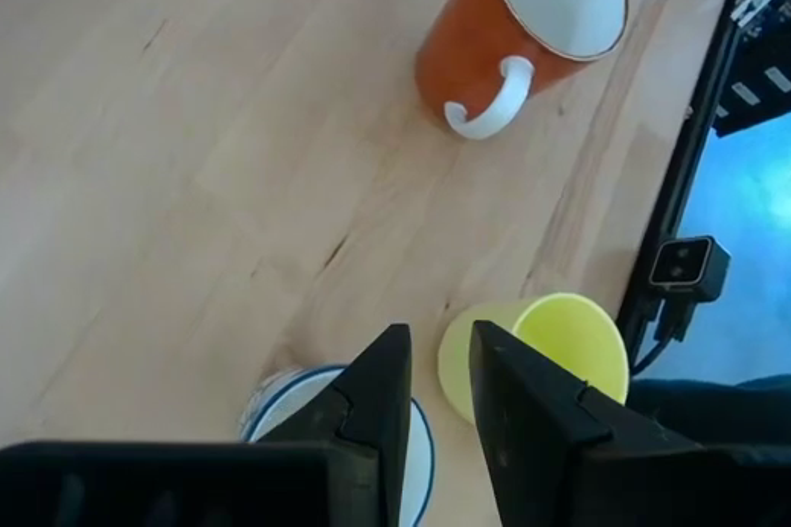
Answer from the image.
Prompt: A horizontal line sweeps up the photo from the bottom edge. Which of the yellow-green mug at x=558, y=322 or the handle at x=494, y=118 does it touch first?
Response: the yellow-green mug

Prompt: Facing the same way as the lens, would the yellow-green mug at x=558, y=322 be off to your left or right?
Response: right

